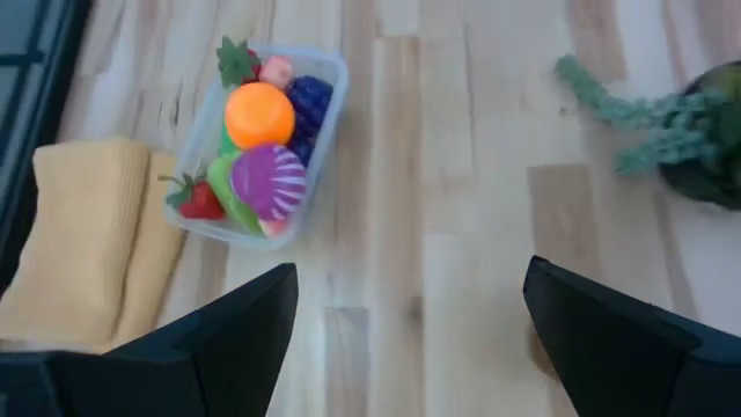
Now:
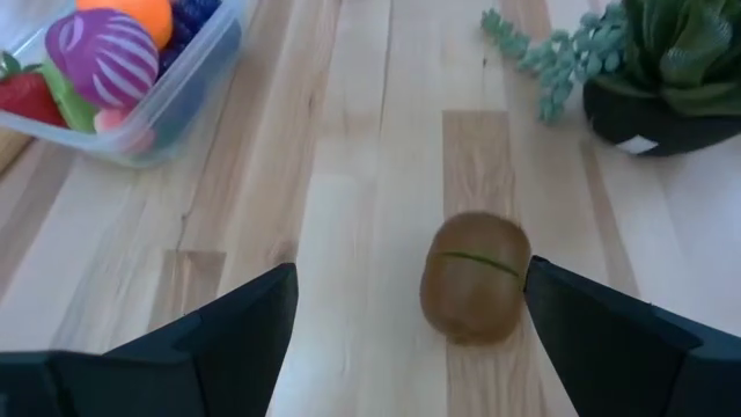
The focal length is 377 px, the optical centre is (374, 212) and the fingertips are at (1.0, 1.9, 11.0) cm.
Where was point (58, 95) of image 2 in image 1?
[227, 203]
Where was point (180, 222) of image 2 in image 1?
[328, 283]
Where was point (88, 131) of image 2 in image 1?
[257, 233]
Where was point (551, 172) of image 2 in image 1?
[627, 223]
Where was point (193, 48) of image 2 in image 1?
[321, 148]
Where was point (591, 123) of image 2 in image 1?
[665, 179]
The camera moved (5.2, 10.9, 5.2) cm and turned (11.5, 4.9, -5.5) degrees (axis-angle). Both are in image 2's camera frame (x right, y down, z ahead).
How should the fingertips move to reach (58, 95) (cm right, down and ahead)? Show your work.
Match in image 1: (227, 203)
Lens distortion: small
With the camera's turn undone = (227, 203) rotated by (-11.5, -4.9, 5.5) degrees = (184, 264)
Parallax in y = 264 − 95 = 169 px
Pixels from centre = 264 − 212 = 52 px
Depth = (focal length × move down − pixels from centre × move ahead) / parallax = (377 × 10.9 − 52 × 5.2) / 169 = (4109.3 − 270.4) / 169 = 3838.9 / 169 = 22.7 cm
Right of the camera ≈ -19.3 cm
Down from the camera ≈ -7.2 cm
From the fingertips = (right, down, depth) − fingertips = (-19.3, -7.2, 22.7) − (1.0, 1.9, 11.0) = (-20.3, -9.1, 11.7) cm
Would closing now pinch that exact spot? no
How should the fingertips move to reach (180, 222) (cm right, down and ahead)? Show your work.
Match in image 1: (328, 283)
Lens distortion: small
With the camera's turn undone = (328, 283) rotated by (-11.5, -4.9, 5.5) degrees = (280, 360)
Parallax in y = 360 − 222 = 138 px
Pixels from centre = 360 − 212 = 148 px
Depth = (focal length × move down − pixels from centre × move ahead) / parallax = (377 × 10.9 − 148 × 5.2) / 138 = (4109.3 − 769.6) / 138 = 3339.7 / 138 = 24.2 cm
Right of the camera ≈ -12.6 cm
Down from the camera ≈ 0.7 cm
From the fingertips = (right, down, depth) − fingertips = (-12.6, 0.7, 24.2) − (1.0, 1.9, 11.0) = (-13.6, -1.2, 13.2) cm
Would closing now pinch that exact spot? no
